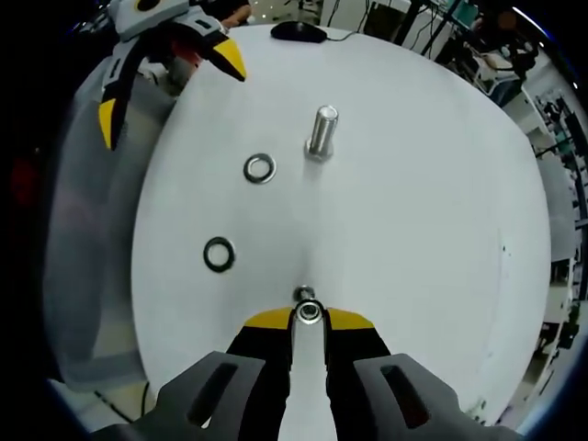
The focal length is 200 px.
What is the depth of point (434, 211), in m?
0.20
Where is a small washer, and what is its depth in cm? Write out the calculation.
Location: (260, 156)
Opposite edges: (243, 168), (276, 168)
Size in the image = 276 - 243 = 33 px
True size ~ 3.5 cm
Distance from the camera = focal length * true size / size in the image = 200 * 3.5 / 33 = 21.2 cm
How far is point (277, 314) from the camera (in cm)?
9.5
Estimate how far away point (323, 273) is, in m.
0.18
